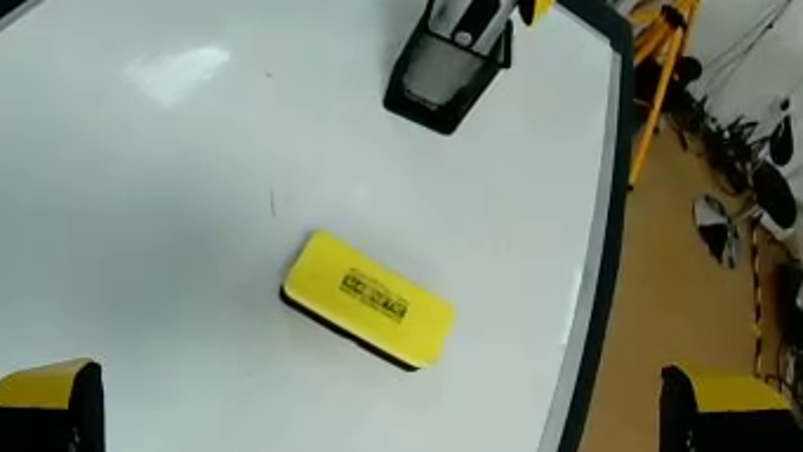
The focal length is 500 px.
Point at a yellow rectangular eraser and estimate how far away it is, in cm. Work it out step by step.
Position in the image: (335, 286)
Edge pixels: (296, 262), (441, 345)
Apparent size = sqrt((441 - 296)^2 + (345 - 262)^2) = 167 px
Real size: about 10.7 cm
Distance = focal length * real size / apparent size = 500 * 10.7 / 167 = 32.0 cm
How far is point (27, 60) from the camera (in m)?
0.336
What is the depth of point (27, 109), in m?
0.314
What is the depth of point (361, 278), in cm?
31.3
